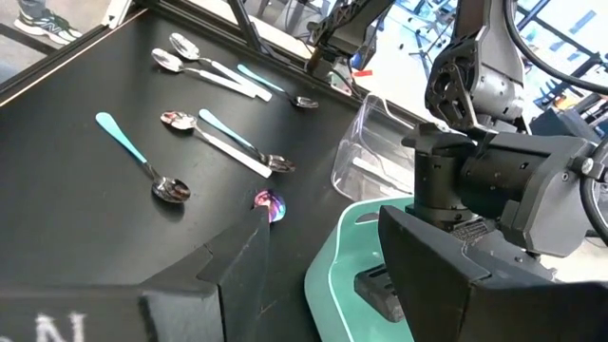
Q1. Should the hand be moved left or right to match up with the teal handle near (104, 119)?
A1. Should be left.

Q2. gripper pushed 20 cm where it points... still short of the teal handle near (104, 119)?
A2. Yes.

Q3. For this image, determine the depth of the silver spoon near (273, 161). (in centimetres)
A3. It's 46.9 cm away.

Q4. Compute the lateral displacement of the silver spoon near (273, 161) from the center of the fingertips. (in centimetres)
A4. 5.5 cm to the left.

